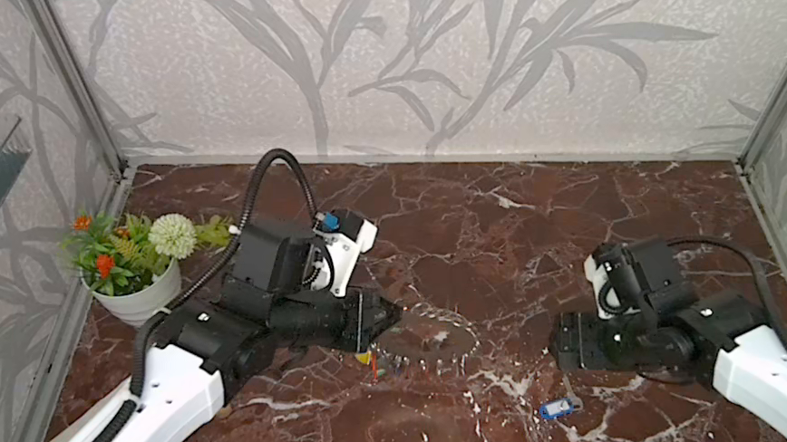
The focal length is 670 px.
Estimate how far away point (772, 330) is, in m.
0.565
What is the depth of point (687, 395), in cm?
94.1
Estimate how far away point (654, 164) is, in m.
1.259
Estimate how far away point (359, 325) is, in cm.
66.8
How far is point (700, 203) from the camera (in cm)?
118.7
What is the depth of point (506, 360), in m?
0.981
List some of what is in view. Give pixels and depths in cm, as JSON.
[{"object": "key with blue tag", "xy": [563, 407], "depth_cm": 92.6}]
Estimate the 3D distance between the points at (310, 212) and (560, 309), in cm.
50.2
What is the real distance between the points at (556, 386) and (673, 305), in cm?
35.1
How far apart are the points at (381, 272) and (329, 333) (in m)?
0.413
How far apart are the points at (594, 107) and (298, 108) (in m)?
0.535
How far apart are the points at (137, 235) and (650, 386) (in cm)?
76.1
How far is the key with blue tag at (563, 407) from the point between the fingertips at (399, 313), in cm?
31.4
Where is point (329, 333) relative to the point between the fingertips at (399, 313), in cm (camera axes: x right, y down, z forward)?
-7.0, 0.7, -9.5
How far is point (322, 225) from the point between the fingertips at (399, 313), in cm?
14.9
